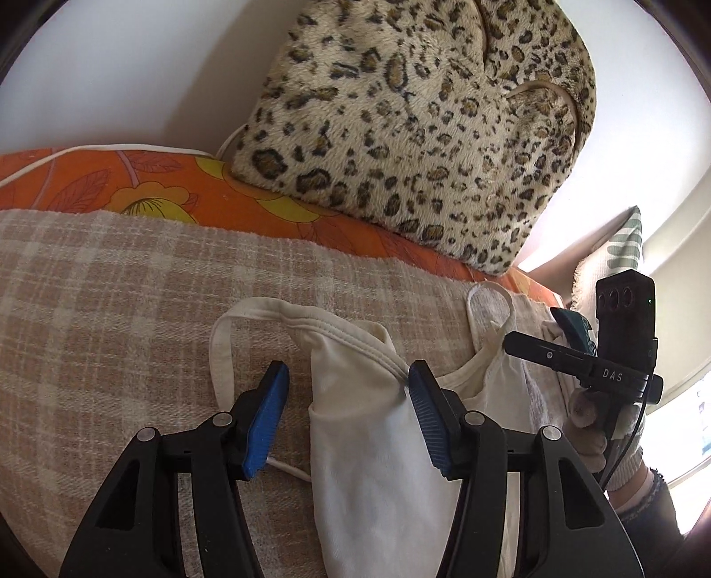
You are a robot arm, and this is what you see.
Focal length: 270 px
The cream camisole at pixel column 368, row 444 and the orange floral sheet at pixel column 133, row 187: which of them is farther from the lens?
(A) the orange floral sheet
(B) the cream camisole
Answer: A
Compare pixel column 532, row 326 with pixel column 335, row 235: which one is closer to the camera?
(A) pixel column 335, row 235
(B) pixel column 532, row 326
Answer: A
depth of pixel column 215, row 98
(A) 0.381 meters
(B) 0.203 meters
(C) 0.714 meters
Answer: B
Need depth of pixel column 485, row 496 from the camera.
(A) 0.044 meters
(B) 0.028 meters
Answer: A
How much farther than pixel column 263, row 504 is pixel column 533, row 357 from the camera?
(A) 0.009 meters
(B) 0.020 meters
(C) 0.041 meters
(D) 0.086 meters
Answer: D
Give me the range from the camera to pixel column 344, row 505.
(A) 0.054 meters
(B) 0.085 meters
Answer: B
